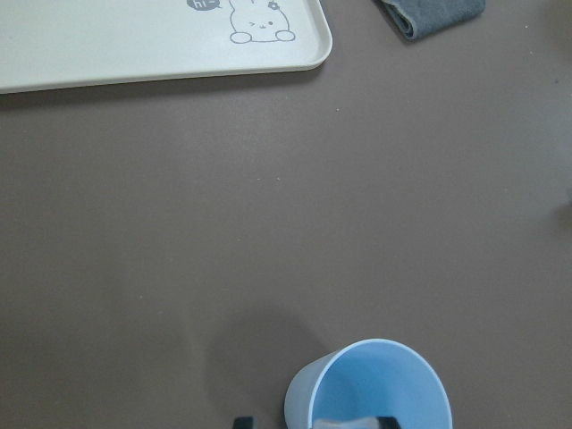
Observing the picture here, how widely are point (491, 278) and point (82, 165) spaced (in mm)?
328

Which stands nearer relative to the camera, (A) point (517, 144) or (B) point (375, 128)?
(B) point (375, 128)

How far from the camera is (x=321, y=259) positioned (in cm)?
31.0

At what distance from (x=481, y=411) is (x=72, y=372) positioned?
281mm

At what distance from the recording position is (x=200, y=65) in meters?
0.334

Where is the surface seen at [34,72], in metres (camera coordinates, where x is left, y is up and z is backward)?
(0.179, 0.102, -0.294)

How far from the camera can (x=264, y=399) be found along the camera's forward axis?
0.267m

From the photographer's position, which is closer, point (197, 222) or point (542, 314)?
point (197, 222)

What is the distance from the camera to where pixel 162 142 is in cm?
30.6

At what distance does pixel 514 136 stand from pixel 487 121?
31 mm

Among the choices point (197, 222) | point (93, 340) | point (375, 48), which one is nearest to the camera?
point (93, 340)

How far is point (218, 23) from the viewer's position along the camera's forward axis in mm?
353

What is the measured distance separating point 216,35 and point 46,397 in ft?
0.952

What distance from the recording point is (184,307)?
0.894ft

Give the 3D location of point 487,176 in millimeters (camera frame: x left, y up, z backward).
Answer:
(-185, 37, -383)

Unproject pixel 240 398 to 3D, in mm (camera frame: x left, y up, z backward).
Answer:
(29, -115, -264)

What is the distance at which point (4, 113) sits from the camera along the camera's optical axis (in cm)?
28.2

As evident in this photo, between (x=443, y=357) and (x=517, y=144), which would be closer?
(x=443, y=357)

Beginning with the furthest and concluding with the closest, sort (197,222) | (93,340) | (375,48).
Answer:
(375,48), (197,222), (93,340)

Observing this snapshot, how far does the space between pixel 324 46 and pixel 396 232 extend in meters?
0.176

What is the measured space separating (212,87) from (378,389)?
252mm

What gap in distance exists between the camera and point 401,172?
35.7 centimetres

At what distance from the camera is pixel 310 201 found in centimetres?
32.4
